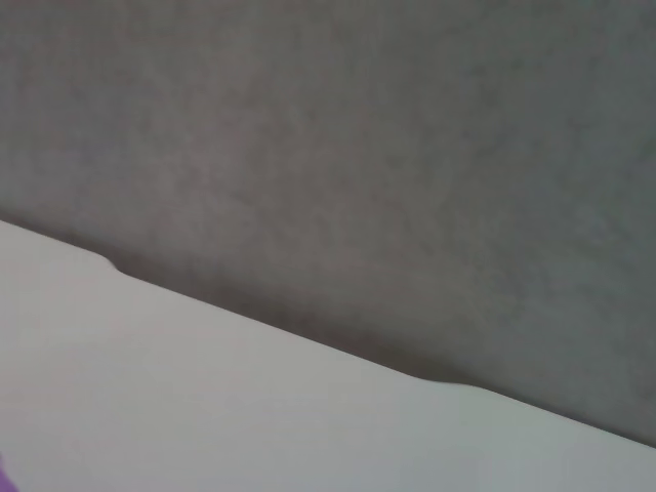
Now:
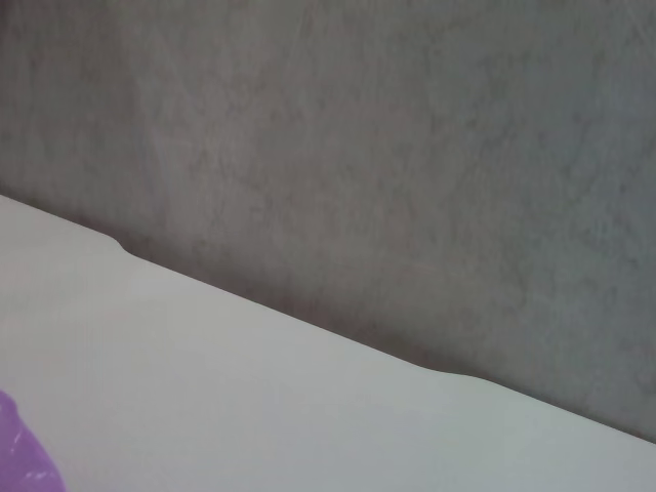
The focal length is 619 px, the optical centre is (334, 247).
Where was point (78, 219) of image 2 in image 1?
[67, 237]
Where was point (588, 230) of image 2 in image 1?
[582, 236]
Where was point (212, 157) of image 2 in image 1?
[201, 171]
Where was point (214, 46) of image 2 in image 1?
[200, 60]
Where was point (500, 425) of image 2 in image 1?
[500, 436]
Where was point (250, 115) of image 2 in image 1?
[238, 128]
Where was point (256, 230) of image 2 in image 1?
[248, 243]
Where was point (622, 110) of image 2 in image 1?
[612, 116]
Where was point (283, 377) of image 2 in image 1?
[280, 395]
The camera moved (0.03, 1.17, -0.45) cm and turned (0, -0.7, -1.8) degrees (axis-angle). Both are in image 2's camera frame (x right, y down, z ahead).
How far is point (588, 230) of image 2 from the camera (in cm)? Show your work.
Match in image 1: (582, 236)
Lens distortion: small
Without the rotation = (582, 236) rotated by (0, 0.7, 1.8) degrees = (591, 244)
Shift in y = 244 - 230 = 14 px
Pixels from centre = 244 - 247 = -3 px
Depth = (focal length * move down - pixels from centre * move ahead) / shift = (619 * 1.17 - (-3) * (-0.45)) / 14 = (724.23 - 1.35) / 14 = 722.88 / 14 = 51.6 cm
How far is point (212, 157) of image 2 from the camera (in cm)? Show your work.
Match in image 1: (201, 171)
Lens distortion: small
Without the rotation = (201, 171) rotated by (0, 0.7, 1.8) degrees = (211, 167)
Shift in y = 167 - 157 = 10 px
Pixels from centre = 167 - 247 = -80 px
Depth = (focal length * move down - pixels from centre * move ahead) / shift = (619 * 1.17 - (-80) * (-0.45)) / 10 = (724.23 - 36) / 10 = 688.23 / 10 = 68.8 cm
